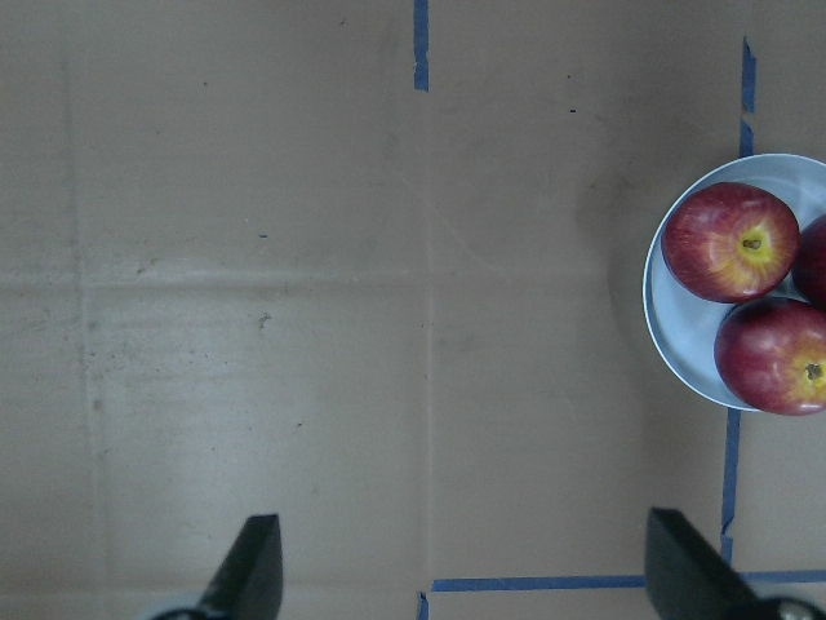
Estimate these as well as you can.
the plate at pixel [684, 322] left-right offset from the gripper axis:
18.1 centimetres right
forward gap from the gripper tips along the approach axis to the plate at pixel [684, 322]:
28.0 centimetres
